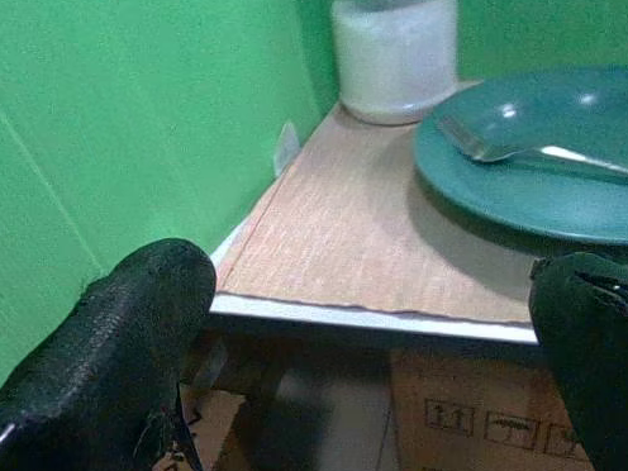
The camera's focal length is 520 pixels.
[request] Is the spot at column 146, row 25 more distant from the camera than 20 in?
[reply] no
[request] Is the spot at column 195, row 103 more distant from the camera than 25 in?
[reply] no
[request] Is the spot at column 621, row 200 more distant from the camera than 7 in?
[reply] yes
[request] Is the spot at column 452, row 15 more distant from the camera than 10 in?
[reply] yes
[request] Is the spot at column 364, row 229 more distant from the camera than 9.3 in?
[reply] yes
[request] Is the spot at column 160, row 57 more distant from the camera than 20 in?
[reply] no
